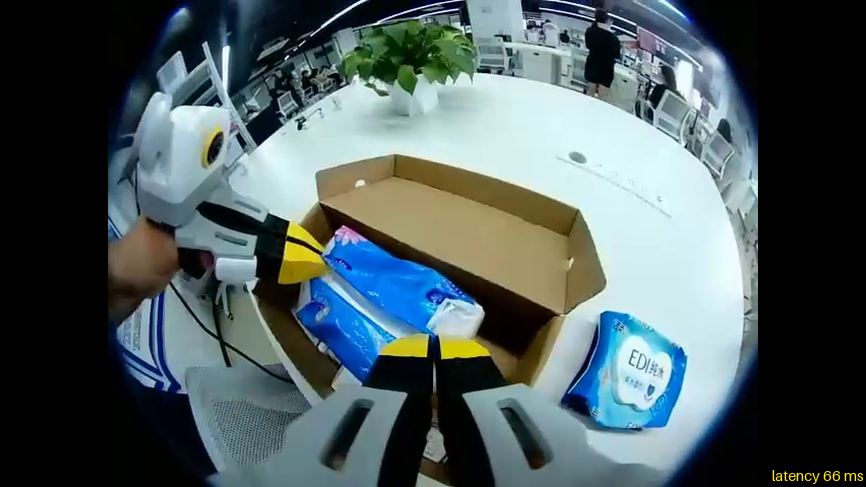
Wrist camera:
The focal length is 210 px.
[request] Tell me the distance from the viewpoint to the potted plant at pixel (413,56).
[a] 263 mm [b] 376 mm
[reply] b
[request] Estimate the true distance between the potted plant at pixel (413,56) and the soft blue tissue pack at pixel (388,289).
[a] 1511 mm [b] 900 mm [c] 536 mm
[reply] c
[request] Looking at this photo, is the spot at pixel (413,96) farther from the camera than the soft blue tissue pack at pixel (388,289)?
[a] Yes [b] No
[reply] a
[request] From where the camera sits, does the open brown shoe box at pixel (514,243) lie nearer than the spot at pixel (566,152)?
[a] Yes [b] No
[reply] a
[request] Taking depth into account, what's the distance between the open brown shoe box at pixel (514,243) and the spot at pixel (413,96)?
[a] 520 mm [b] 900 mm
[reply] a
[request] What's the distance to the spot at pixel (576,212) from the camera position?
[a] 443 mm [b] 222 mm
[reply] b
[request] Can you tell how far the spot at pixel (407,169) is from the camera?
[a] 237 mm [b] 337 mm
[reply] b
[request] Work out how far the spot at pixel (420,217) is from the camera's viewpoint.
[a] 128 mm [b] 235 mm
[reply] b
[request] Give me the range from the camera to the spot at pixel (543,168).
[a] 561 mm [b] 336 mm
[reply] b
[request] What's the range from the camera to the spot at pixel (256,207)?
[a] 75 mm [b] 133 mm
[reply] b
